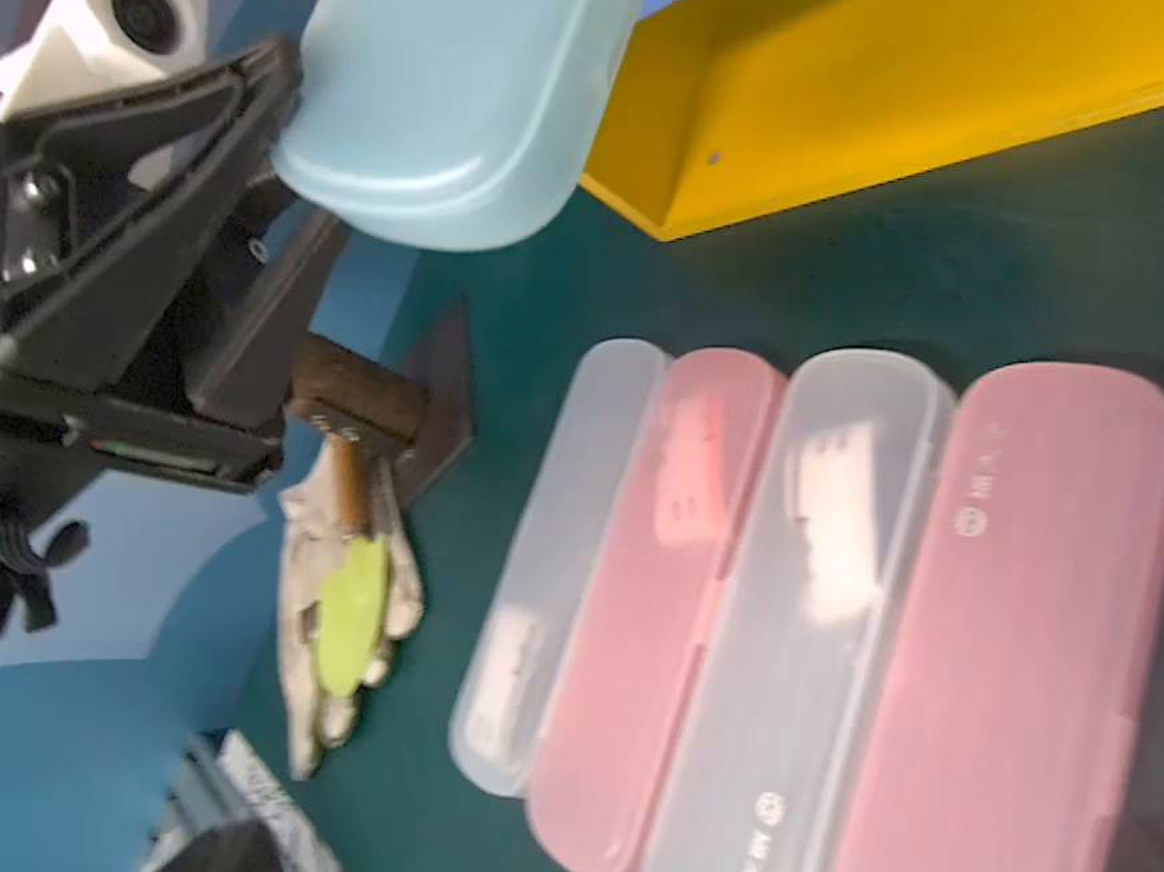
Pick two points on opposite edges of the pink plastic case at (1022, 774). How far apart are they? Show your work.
Physical size: about 7.7 cm
Edges: (869, 742), (1123, 795)
Size in the image = sqrt((1123 - 869)^2 + (795 - 742)^2) = 259 px
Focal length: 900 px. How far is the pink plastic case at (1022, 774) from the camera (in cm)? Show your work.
Depth = focal length * physical size / size in the image = 900 * 7.7 / 259 = 26.8 cm
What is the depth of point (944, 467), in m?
0.325
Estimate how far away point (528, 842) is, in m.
0.420
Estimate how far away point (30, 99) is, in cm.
21.4
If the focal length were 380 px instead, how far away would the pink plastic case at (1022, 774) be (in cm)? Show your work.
Depth = focal length * physical size / size in the image = 380 * 7.7 / 259 = 11.3 cm
